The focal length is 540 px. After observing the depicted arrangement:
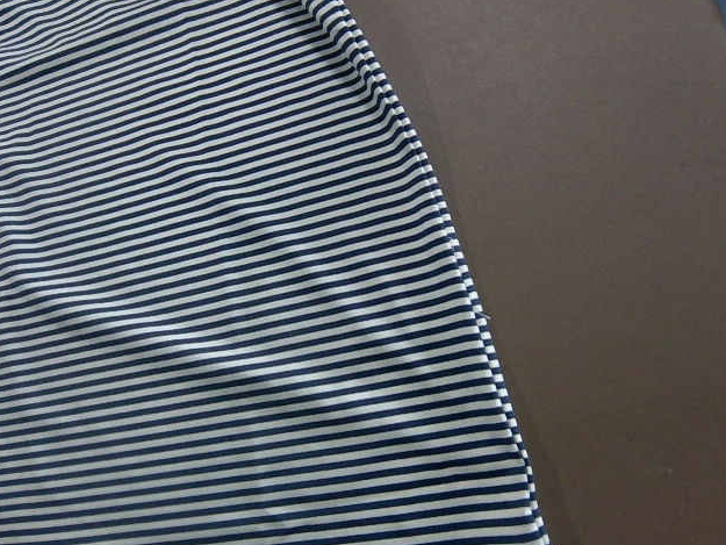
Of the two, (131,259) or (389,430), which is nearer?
(389,430)

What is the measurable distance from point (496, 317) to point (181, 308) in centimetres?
15.8

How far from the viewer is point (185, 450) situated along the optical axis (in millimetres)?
262

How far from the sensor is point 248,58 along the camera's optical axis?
297 mm

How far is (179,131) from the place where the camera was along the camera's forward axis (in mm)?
299

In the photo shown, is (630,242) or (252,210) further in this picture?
(252,210)

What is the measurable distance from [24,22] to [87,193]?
13.0 cm

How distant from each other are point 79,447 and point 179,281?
9.8 cm

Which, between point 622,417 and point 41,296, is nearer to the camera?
point 622,417

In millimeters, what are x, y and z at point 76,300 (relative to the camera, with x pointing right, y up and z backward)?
(-155, -15, -292)

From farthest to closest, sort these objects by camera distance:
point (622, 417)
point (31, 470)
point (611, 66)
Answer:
point (31, 470), point (611, 66), point (622, 417)

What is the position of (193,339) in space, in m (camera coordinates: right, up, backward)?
(-0.085, -0.034, -0.271)

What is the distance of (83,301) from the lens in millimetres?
291

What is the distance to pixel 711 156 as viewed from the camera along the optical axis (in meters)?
0.231

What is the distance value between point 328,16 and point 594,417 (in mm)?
237

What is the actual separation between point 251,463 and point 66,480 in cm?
10.1

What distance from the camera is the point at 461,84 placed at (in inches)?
10.46

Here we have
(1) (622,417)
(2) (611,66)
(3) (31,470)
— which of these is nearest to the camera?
(1) (622,417)

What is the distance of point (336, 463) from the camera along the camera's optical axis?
0.797 feet

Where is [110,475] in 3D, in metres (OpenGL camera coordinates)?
(-0.125, -0.101, -0.268)

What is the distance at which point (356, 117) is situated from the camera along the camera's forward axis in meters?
0.275

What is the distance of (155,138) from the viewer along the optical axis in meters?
0.301

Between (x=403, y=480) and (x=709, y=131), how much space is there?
203 millimetres
